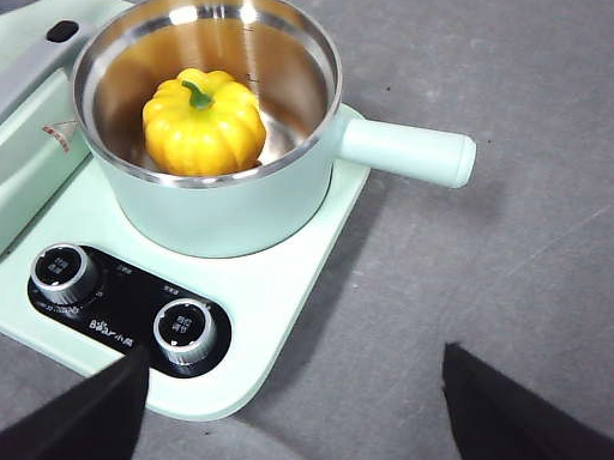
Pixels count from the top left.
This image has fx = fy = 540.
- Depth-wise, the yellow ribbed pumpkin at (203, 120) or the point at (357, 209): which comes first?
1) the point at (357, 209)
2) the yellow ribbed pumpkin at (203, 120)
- 2) the yellow ribbed pumpkin at (203, 120)
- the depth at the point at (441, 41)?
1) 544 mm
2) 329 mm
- 1) 544 mm
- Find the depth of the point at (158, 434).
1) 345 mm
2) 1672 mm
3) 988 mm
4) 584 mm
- 1) 345 mm
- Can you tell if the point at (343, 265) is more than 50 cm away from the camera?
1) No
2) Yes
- 1) No
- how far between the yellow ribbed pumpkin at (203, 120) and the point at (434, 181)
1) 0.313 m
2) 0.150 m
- 2) 0.150 m
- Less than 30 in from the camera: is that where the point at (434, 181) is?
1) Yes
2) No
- 1) Yes
